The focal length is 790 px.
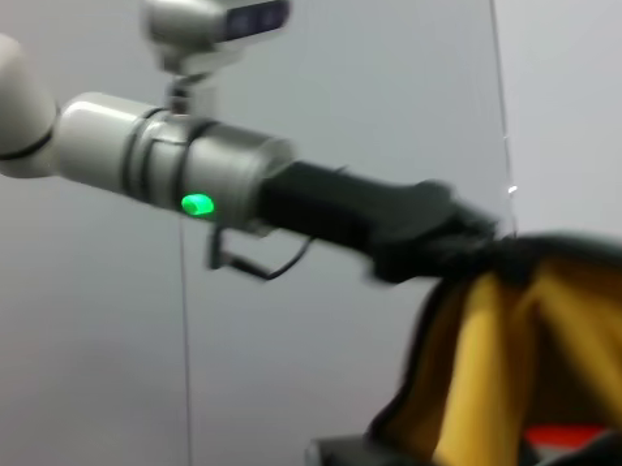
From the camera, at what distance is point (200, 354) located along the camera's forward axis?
2.593 feet

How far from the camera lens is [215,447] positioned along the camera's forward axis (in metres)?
0.784

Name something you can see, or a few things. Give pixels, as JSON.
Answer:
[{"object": "towel", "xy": [584, 344]}]

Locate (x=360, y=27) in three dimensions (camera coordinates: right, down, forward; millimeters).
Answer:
(55, -230, 884)

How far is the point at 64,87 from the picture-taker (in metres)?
0.769

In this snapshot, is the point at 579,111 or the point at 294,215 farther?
the point at 579,111

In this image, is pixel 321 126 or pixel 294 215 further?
pixel 321 126

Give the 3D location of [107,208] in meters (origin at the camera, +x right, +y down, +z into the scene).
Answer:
(-0.200, -0.024, 0.773)

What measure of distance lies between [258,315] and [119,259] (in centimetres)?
15.3

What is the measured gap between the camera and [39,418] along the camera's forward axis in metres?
0.732

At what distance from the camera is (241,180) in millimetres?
467

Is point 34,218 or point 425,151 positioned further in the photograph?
point 425,151

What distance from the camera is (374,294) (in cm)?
86.4

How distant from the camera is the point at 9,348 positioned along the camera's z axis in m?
0.731

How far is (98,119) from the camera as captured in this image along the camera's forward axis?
496mm

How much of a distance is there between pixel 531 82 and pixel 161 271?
18.14 inches

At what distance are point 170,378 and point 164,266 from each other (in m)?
0.110

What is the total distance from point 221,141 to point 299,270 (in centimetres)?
37.1
